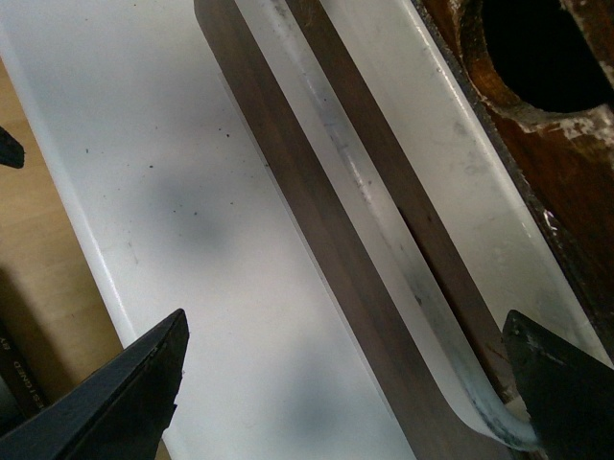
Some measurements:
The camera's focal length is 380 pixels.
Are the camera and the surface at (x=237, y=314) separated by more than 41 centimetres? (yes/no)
no
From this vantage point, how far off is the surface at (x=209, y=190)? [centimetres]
approximately 25.2 centimetres
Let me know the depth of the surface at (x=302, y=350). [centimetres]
approximately 24.4 centimetres
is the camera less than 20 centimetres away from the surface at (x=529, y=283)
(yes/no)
yes
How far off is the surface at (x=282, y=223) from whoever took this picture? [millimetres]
approximately 259 millimetres
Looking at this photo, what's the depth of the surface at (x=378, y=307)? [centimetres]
approximately 18.9 centimetres
